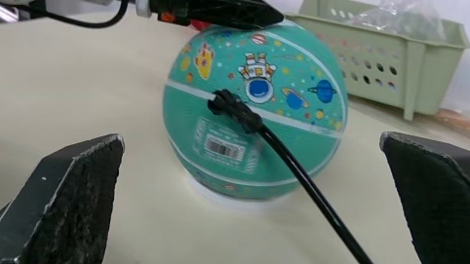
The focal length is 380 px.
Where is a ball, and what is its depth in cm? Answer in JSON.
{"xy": [288, 76], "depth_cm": 29.4}
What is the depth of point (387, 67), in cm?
52.1
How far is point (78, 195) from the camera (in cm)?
7.3
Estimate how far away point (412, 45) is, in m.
0.494
